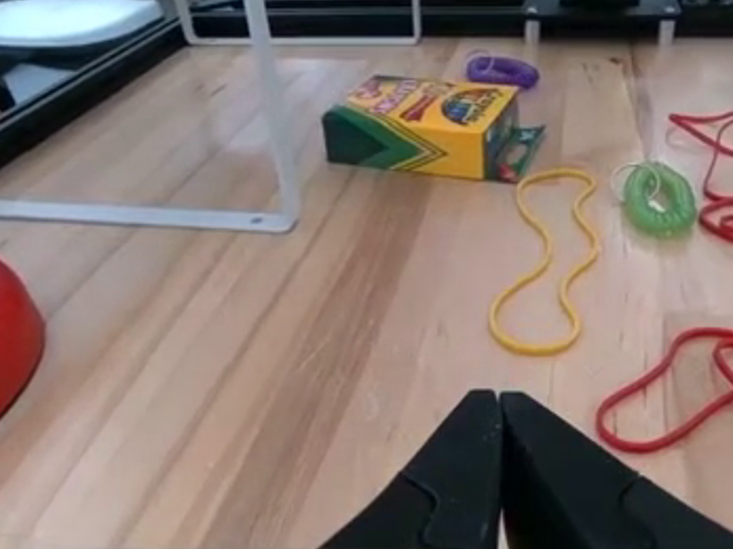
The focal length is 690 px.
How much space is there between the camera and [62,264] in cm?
34.5

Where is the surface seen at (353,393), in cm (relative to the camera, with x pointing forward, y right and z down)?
(24.8, -0.4, 4.3)

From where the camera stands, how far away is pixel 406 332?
0.273 meters

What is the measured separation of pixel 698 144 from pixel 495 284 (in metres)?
0.181

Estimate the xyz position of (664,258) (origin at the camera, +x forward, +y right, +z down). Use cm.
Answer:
(29.3, 13.3, -0.7)

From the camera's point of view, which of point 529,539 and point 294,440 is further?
point 294,440

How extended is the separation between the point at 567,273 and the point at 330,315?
104 millimetres

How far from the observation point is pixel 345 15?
61.4 centimetres

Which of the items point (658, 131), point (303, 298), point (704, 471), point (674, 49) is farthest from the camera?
point (674, 49)

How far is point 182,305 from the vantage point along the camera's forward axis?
307 mm

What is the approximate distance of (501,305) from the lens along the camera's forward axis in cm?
28.0

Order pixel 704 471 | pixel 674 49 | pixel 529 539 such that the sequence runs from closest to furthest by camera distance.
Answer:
pixel 529 539
pixel 704 471
pixel 674 49

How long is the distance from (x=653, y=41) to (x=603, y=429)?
437 mm

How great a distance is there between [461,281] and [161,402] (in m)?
0.130

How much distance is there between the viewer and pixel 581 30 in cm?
55.7

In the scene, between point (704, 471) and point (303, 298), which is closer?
point (704, 471)

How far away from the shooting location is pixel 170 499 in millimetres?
218

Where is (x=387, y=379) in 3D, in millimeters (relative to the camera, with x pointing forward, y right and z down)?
(252, 8, 39)

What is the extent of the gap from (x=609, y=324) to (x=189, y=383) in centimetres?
16.3

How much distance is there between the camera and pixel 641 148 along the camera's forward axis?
38.6 cm

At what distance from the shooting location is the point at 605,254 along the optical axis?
0.300 meters

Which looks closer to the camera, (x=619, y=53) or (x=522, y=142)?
(x=522, y=142)

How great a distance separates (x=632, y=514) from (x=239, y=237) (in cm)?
30.2
